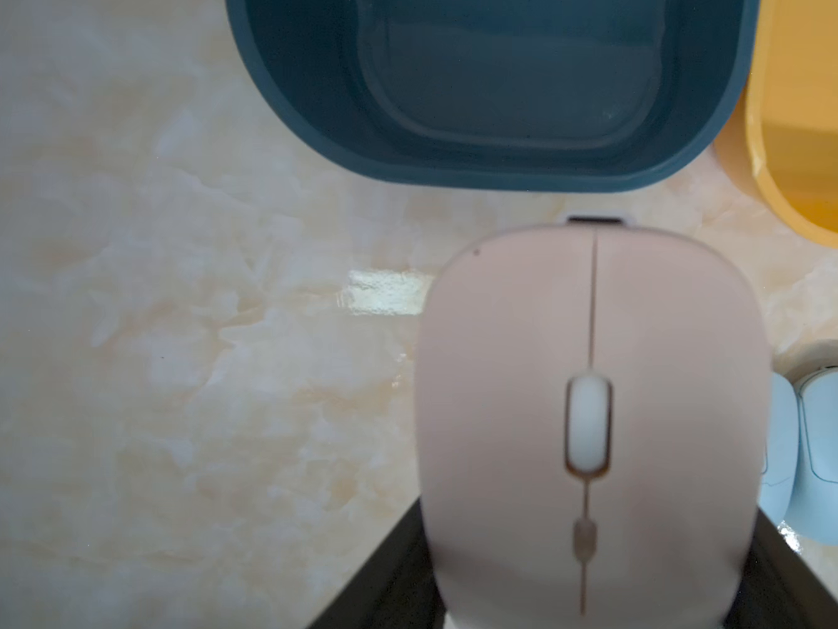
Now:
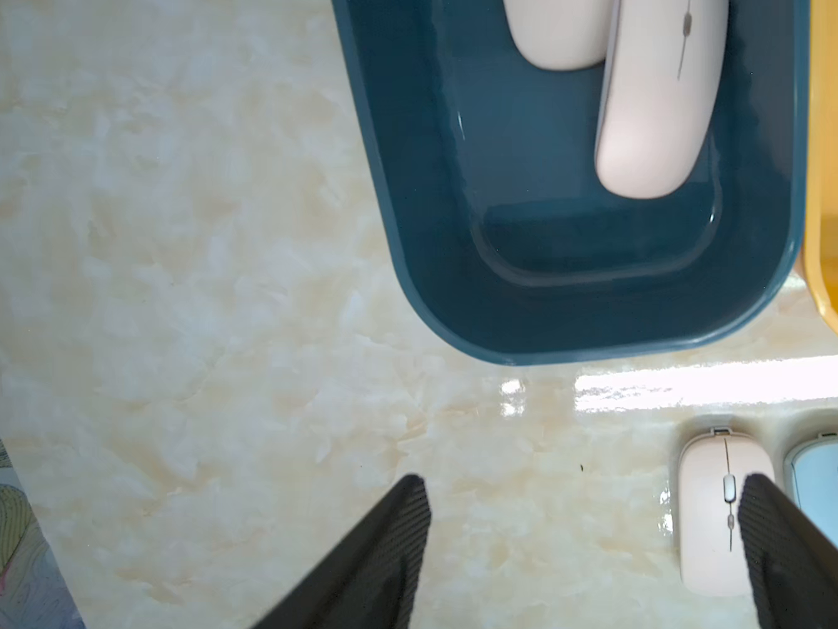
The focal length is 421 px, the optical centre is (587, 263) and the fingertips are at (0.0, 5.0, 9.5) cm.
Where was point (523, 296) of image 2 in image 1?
[419, 142]
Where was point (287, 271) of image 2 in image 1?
[83, 61]
